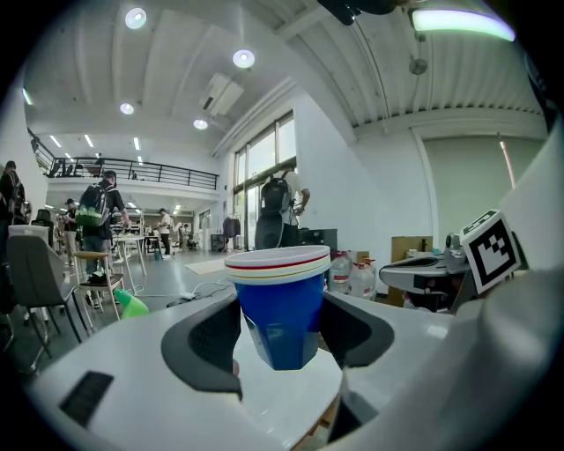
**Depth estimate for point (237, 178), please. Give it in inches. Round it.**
209 in

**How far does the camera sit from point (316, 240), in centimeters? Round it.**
170 cm

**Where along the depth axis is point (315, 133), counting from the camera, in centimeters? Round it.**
248 cm

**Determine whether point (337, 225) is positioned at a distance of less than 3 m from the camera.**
yes

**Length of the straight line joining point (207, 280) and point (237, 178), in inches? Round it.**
175 in

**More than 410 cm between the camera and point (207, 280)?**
no

